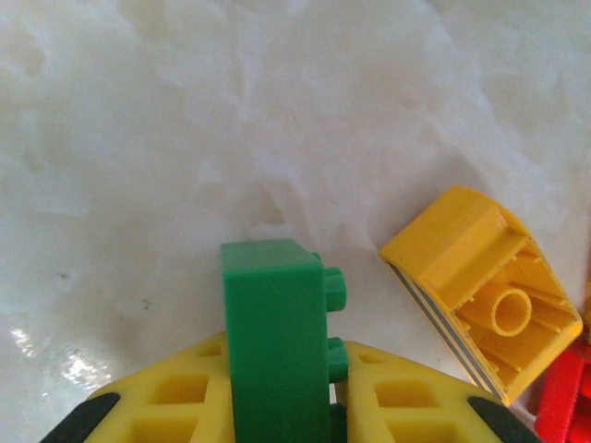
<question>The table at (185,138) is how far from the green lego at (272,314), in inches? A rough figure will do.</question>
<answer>2</answer>
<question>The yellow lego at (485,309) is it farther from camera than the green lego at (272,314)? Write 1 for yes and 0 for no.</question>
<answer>1</answer>
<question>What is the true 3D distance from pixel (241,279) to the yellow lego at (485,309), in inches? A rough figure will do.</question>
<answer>3</answer>
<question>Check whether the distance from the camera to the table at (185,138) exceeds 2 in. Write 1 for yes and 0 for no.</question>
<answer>1</answer>
